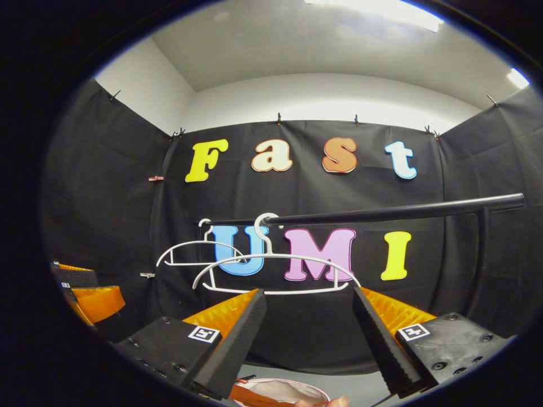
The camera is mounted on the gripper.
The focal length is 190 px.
what is distance of the point at column 254, row 105 to the camera
Answer in centimetres. -> 129.2 cm
What distance is the point at column 181, row 254 from the camera at? Answer in centimetres. -> 95.0 cm
Can you tell how far the point at column 305, row 254 is from the camera? Answer in centimetres. -> 84.4 cm
When you look at this photo, can you tell me which of the two, the point at column 249, row 237 or the point at column 432, row 113, is positioned farther away from the camera that took it? -> The point at column 432, row 113
Tell me how far into the scene the point at column 259, row 192 sits, measured from the camera. Answer in centimetres. -> 100.6 cm
